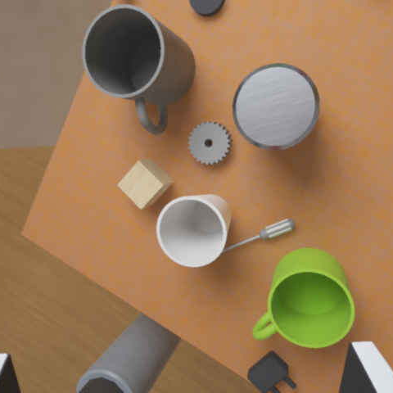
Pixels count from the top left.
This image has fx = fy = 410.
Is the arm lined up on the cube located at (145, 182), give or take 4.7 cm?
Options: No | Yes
No
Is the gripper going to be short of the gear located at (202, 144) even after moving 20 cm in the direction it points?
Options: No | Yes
Yes
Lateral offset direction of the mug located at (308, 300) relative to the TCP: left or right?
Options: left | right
right
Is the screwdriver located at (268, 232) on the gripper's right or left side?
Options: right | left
right
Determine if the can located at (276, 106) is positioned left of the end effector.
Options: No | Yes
No
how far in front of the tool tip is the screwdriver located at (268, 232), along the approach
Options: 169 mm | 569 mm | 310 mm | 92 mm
310 mm
